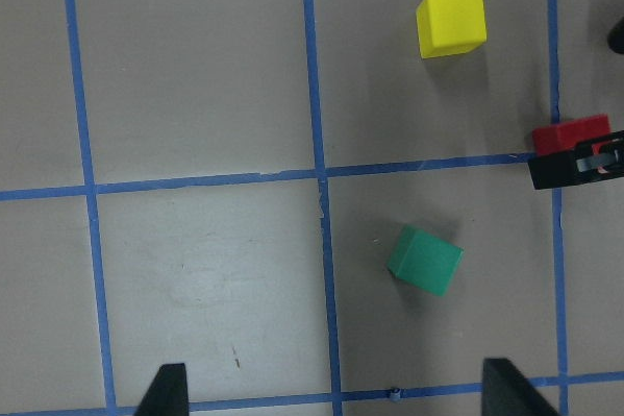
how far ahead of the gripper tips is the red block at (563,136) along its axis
approximately 29.5 cm
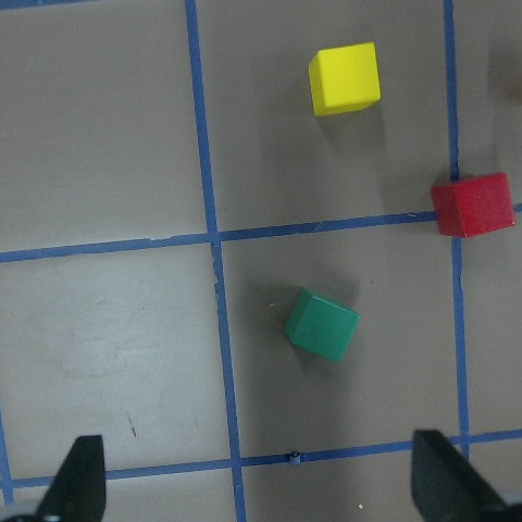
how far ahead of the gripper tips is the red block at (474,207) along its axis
approximately 30.1 cm
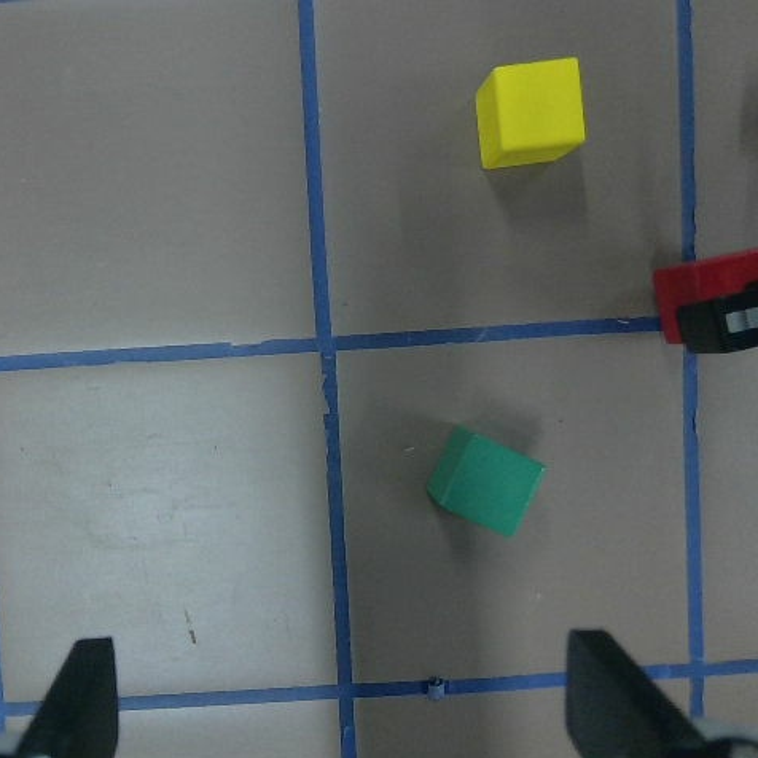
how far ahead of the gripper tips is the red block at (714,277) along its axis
approximately 28.8 cm
